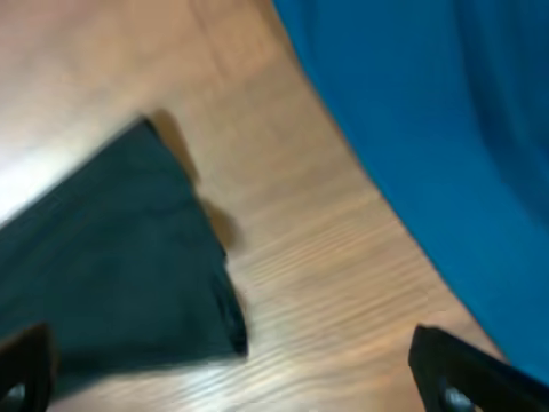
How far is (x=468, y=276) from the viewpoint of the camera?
0.287 metres

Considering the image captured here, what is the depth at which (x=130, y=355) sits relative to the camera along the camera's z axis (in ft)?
1.093

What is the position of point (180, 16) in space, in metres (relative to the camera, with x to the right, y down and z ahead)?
(-0.069, -0.138, 0.263)

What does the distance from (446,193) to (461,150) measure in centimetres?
3.2

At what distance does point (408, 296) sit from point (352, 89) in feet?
0.532

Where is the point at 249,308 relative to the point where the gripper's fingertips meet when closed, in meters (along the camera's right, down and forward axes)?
(-0.012, 0.051, 0.216)

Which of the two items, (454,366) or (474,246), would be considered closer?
(454,366)

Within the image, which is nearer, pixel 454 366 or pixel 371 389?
pixel 454 366

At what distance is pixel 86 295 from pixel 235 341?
0.142 metres

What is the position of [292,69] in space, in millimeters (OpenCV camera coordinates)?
(12, -97, 266)

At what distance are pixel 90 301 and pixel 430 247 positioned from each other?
0.290m

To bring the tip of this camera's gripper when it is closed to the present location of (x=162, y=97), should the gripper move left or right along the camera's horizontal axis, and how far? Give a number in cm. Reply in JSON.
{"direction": "left", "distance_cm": 7.7}

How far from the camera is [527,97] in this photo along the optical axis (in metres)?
0.251

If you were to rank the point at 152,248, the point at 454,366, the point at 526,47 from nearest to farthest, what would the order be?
the point at 454,366, the point at 526,47, the point at 152,248

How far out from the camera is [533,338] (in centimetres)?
29.3

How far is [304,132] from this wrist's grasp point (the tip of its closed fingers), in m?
0.203

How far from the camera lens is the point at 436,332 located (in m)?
0.089

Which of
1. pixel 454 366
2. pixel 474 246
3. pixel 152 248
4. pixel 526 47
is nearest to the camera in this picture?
pixel 454 366

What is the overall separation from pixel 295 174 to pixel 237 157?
0.046 metres

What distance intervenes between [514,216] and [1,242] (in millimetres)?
422

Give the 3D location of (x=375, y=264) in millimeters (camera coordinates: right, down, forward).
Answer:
(77, 45, 292)

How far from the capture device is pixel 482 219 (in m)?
0.277

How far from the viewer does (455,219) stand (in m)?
0.279

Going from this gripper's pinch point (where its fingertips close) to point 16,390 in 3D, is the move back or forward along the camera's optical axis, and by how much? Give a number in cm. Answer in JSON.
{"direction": "back", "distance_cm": 2.0}

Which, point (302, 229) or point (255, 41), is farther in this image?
point (302, 229)

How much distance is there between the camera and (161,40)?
0.268m

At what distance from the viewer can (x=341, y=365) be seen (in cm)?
31.5
